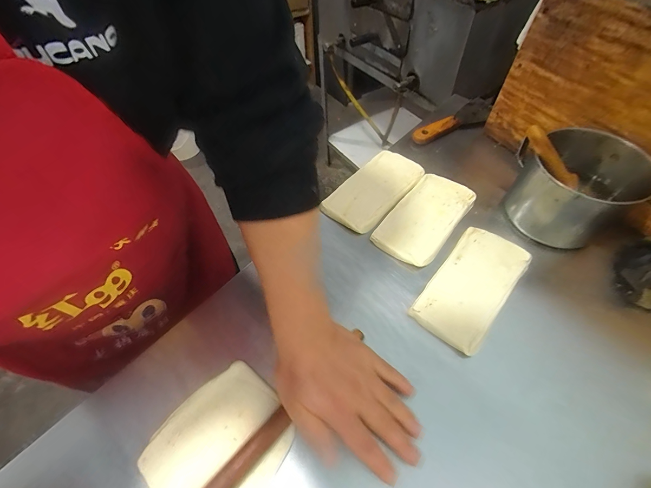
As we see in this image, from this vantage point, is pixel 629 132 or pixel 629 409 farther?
pixel 629 132

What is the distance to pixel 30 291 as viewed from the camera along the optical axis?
0.25 m

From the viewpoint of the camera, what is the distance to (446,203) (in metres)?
0.48

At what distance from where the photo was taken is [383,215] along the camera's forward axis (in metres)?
0.48

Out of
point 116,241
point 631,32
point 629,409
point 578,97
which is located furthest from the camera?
point 578,97

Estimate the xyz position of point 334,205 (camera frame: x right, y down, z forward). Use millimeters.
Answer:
(14, -61, 491)

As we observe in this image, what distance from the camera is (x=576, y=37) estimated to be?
419 mm

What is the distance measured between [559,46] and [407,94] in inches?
21.31

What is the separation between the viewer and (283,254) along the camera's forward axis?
0.29 metres

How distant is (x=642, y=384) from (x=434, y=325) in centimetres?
24.4

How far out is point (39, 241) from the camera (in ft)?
0.70

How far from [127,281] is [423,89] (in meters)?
0.91

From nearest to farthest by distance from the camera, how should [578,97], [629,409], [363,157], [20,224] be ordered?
[20,224] < [629,409] < [578,97] < [363,157]

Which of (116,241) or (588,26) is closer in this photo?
(116,241)

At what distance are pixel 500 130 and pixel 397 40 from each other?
53.0 cm

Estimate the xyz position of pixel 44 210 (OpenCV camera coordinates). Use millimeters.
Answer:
(-183, -22, 200)

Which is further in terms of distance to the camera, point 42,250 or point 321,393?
point 321,393

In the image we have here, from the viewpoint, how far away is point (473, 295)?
0.40 meters

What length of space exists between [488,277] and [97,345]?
0.59 m

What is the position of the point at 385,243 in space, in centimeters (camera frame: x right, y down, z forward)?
(8.8, 0.0, 44.8)

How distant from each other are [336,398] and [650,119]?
20.45 inches

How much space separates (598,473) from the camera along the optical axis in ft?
0.99

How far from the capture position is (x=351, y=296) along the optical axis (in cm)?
41.7
